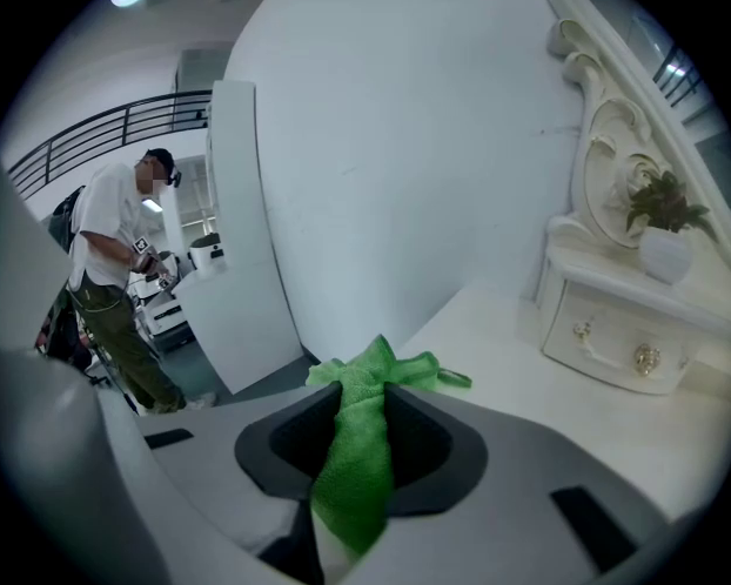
At what distance from the camera does point (354, 194) appear (m)?
=> 0.408
Point (516, 255) or point (471, 282): which one is farther away from the camera?
=> point (471, 282)
So how far away from us is point (327, 262) in this picture (m)?
=> 0.599
Say the depth of point (328, 449). (in m)
=> 0.083
Which is closer to the camera if you compare point (361, 441) and point (361, 338)?
=> point (361, 441)
